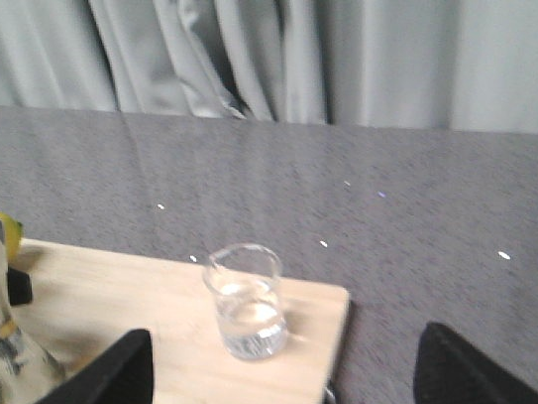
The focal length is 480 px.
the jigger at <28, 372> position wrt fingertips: 15.6 centimetres to the left / 11.3 centimetres down / 14.8 centimetres forward
